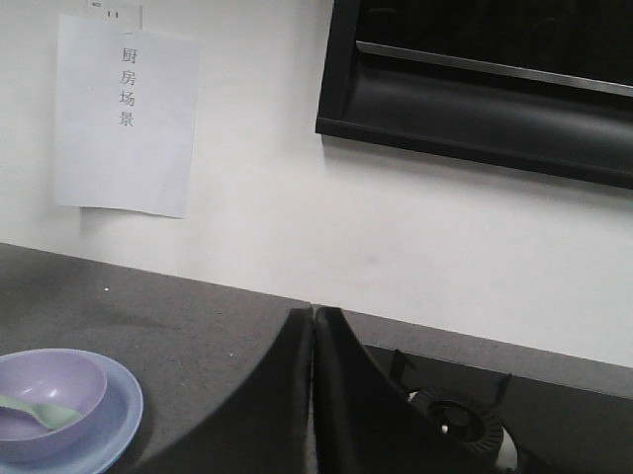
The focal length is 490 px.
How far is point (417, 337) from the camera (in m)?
0.79
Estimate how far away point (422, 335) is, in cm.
80.1
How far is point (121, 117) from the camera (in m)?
0.77
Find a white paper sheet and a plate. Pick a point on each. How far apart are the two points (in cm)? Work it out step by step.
White paper sheet: at (126, 84), depth ≈ 75.3 cm
Plate: at (106, 439), depth ≈ 48.6 cm
Difference across the image ≈ 43.5 cm
Depth difference = 75.3 - 48.6 = 26.7 cm
Distance = √(difference across the image² + depth difference²) = √(43.5² + 26.7²) = 51.0 cm
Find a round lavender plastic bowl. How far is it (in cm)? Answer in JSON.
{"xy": [45, 375], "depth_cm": 56.6}
